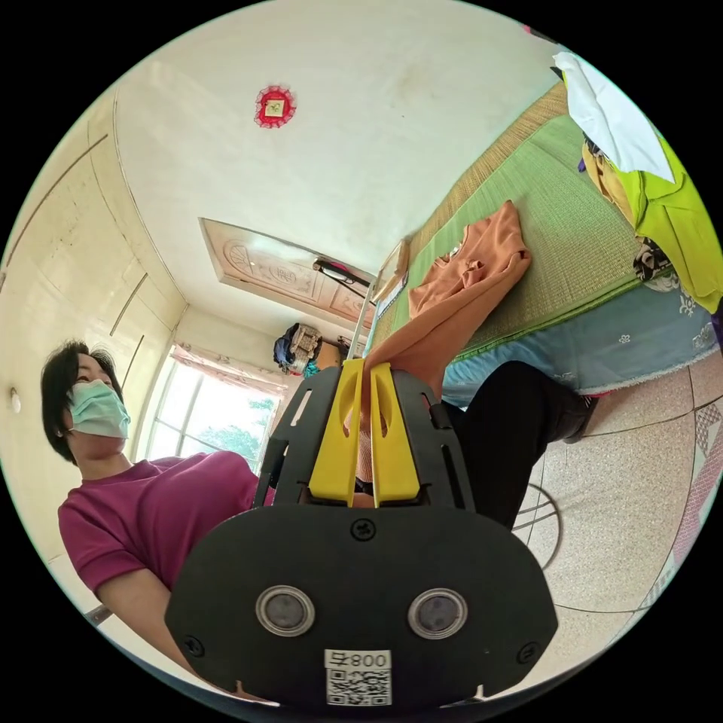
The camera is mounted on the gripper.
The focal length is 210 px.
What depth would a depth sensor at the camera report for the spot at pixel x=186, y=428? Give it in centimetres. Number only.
300
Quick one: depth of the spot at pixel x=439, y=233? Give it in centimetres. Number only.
92
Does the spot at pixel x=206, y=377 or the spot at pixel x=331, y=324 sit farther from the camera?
spot at pixel x=206, y=377
